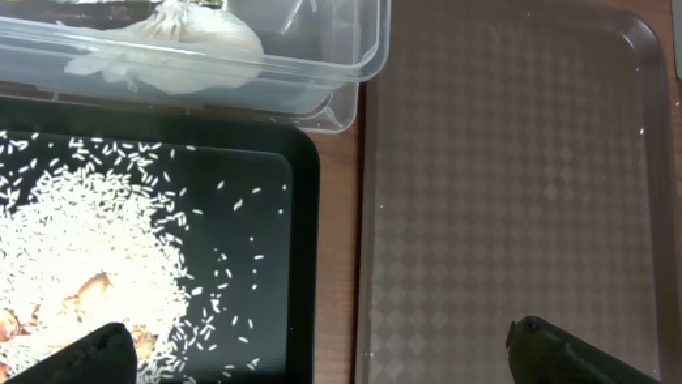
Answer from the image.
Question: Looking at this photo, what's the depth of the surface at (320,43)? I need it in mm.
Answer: 326 millimetres

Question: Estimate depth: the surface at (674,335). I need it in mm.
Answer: 387 millimetres

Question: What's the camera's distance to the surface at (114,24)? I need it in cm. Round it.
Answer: 27 centimetres

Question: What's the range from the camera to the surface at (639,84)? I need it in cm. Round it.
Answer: 42 centimetres

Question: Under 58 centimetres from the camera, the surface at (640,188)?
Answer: yes

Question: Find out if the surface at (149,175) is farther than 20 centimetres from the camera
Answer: yes

